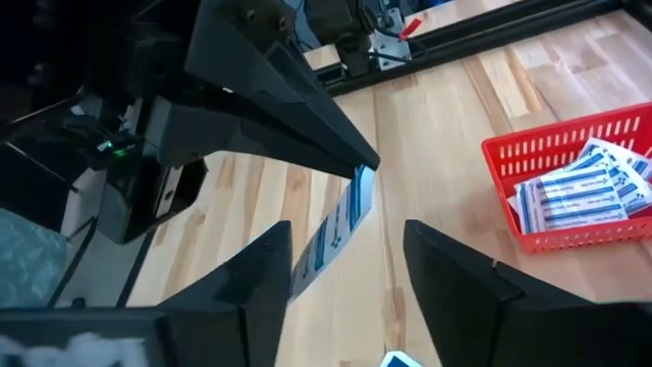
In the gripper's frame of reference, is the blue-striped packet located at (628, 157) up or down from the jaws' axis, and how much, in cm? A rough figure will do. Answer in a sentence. For the arm to point straight at the blue-striped packet located at (628, 157), its up/down shift in the gripper frame is 3 cm down.
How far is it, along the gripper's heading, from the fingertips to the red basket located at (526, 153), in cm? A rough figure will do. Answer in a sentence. Along where the gripper points, the separation between its tips and the red basket located at (526, 153) is 23 cm.
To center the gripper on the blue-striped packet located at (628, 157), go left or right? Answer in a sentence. From the hand's current position, the blue-striped packet located at (628, 157) is to the right.
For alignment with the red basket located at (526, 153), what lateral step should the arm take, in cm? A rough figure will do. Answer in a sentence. To line the gripper up with the red basket located at (526, 153), it needs to move 19 cm to the right.
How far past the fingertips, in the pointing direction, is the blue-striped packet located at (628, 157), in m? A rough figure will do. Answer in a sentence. Along the gripper's pointing direction, the blue-striped packet located at (628, 157) lies ahead of the fingertips by 0.18 m.
